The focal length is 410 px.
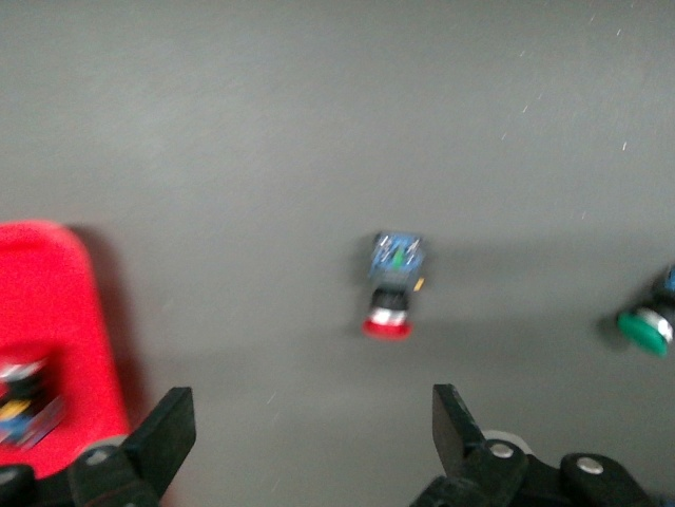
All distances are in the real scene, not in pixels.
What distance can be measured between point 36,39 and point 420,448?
1.468ft

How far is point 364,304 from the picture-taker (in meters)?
0.34

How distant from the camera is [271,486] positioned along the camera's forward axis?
369 mm

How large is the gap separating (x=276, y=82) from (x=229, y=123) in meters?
0.05

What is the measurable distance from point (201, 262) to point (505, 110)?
0.27 m

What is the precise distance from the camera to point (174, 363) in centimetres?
34.6

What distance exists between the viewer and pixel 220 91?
1.007 feet

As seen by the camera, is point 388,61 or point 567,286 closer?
point 388,61

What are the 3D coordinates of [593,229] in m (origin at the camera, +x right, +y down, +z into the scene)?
(0.204, -0.023, 0.327)

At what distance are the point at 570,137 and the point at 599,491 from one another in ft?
0.96

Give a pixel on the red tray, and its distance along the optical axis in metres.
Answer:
(53, 306), 0.334 metres

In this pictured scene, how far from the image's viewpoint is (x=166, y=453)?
126mm

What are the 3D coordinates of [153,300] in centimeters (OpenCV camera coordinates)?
(-15.4, 3.5, 33.5)

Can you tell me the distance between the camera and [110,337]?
0.34 metres

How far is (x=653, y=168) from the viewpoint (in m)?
0.32

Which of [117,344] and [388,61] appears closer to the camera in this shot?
[388,61]

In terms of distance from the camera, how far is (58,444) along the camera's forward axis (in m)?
0.36

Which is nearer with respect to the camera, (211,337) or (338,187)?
(338,187)
